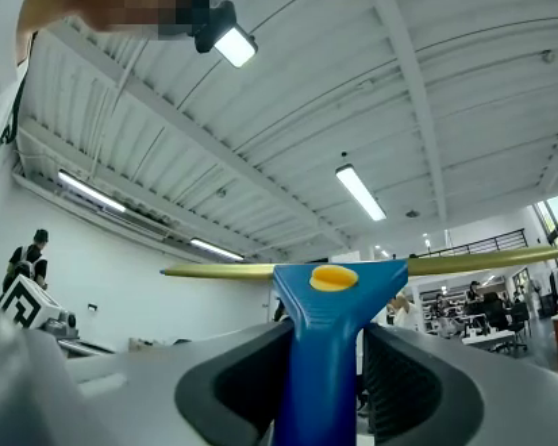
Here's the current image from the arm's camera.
Please report the distance between the lens and the spot at (381,162). I need it in metres. Digits only. 2.09
Depth reading at the spot at (501,161), in metres? Digits only. 1.56
The spot at (199,77) from the spot at (495,339), distance, in metres? Digits only. 4.29
If I'm looking through this camera, how far away is the spot at (199,77), in metres? Digits only. 1.52
Camera-to-spot at (495,339) range, in metres? Digits only. 1.42
is the spot at (423,212) closer than 2 meters to the camera
(Y/N) N
